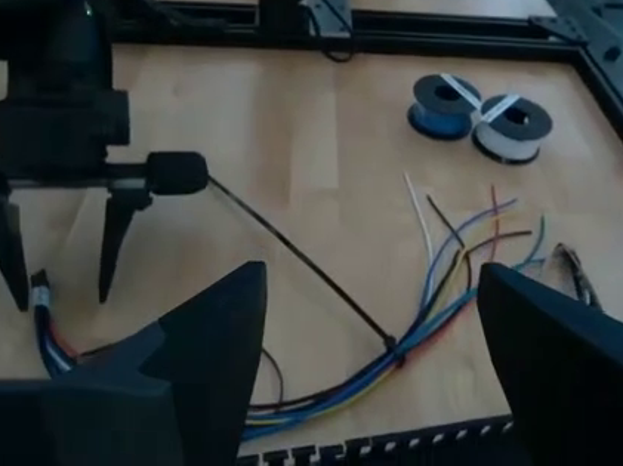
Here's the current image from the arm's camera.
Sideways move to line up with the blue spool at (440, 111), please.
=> 9.6 cm right
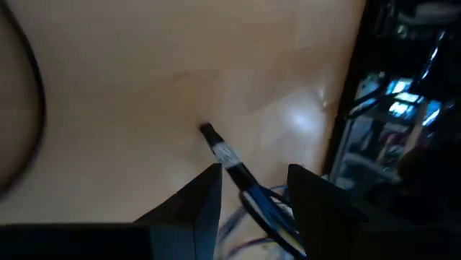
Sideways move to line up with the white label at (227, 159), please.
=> 1.4 cm left
